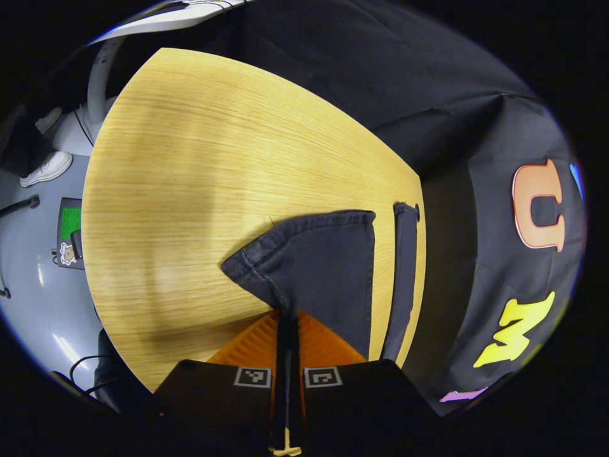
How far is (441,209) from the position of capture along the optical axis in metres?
0.546

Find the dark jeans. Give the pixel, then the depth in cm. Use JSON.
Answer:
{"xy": [314, 263], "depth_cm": 15.9}

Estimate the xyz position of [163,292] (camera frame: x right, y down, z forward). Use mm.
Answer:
(-71, 36, 80)

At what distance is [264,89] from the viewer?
132mm

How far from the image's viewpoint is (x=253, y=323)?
11.7 centimetres

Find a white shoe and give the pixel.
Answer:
(47,168)

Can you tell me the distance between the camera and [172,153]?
86 millimetres

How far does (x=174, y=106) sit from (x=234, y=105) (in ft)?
0.146

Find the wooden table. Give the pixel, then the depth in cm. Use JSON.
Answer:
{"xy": [190, 190], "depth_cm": 9.4}

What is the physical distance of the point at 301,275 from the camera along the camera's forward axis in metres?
0.148

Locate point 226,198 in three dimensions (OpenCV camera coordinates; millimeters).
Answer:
(-45, -20, 111)

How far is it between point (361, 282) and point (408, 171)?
1.360ft

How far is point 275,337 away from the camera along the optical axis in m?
0.097

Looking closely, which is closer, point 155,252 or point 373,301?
point 155,252

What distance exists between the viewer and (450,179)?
0.513 metres

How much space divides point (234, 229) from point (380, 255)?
0.216 metres

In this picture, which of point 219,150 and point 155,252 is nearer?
point 155,252

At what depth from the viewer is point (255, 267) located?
11.9 cm

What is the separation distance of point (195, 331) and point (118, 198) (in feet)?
0.296
